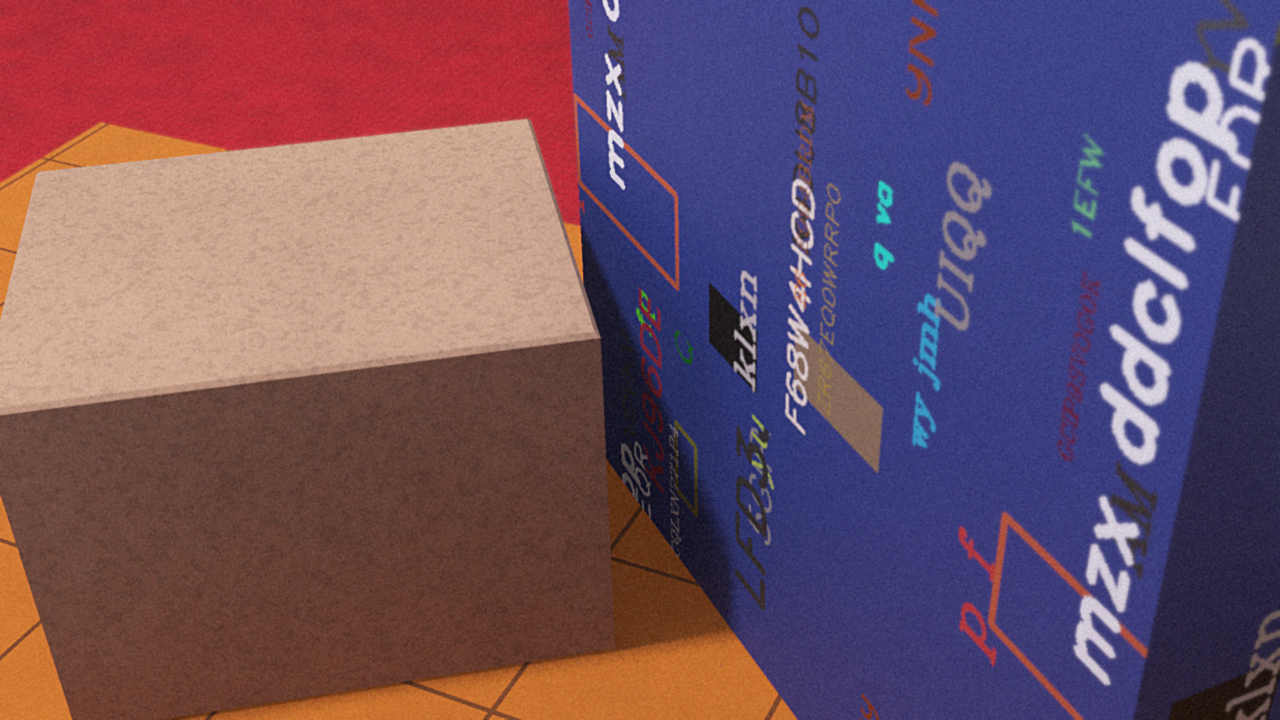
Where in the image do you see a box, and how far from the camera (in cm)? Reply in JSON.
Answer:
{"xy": [303, 421], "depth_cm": 24.7}

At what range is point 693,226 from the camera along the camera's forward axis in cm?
25.8

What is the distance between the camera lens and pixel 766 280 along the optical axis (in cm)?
23.8

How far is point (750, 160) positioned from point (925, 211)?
0.150 ft

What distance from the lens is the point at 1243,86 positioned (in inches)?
5.45

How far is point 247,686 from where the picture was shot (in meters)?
0.275

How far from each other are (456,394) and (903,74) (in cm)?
9.4

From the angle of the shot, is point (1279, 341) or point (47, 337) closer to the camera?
point (1279, 341)

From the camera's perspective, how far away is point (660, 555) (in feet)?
1.012

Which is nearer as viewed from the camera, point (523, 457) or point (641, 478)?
point (523, 457)

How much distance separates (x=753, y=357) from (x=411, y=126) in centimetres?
202.9

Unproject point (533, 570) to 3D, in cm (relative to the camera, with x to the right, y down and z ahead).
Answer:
(-1.8, 3.6, 27.3)

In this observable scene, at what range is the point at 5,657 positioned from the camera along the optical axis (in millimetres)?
290

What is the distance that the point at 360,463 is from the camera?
0.254 meters

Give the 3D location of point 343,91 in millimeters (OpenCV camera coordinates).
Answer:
(-428, -388, 2326)

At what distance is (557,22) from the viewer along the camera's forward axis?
2.518 meters

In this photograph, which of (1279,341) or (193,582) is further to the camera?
(193,582)

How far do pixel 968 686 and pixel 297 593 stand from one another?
0.372 ft
